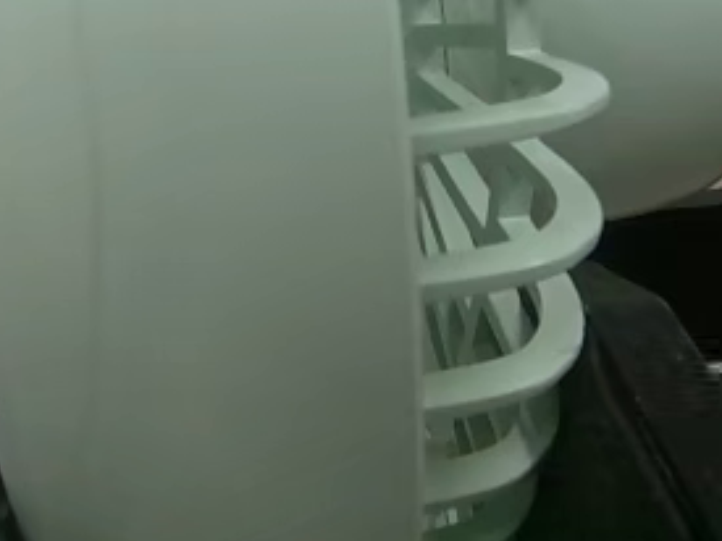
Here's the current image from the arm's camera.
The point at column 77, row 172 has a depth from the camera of 2.2 in.
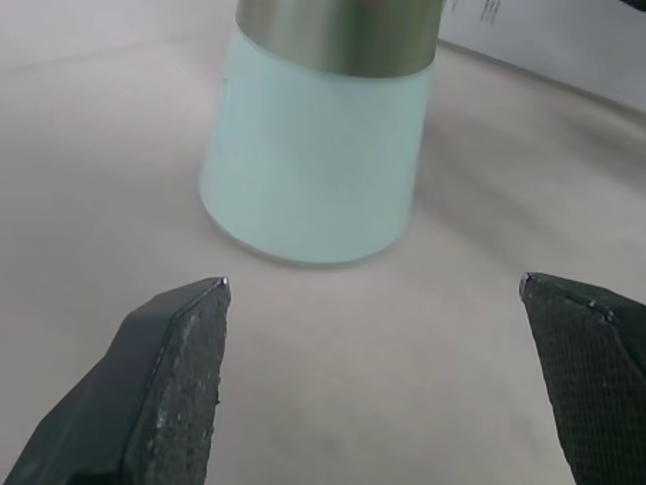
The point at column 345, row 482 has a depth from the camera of 5.2 in.
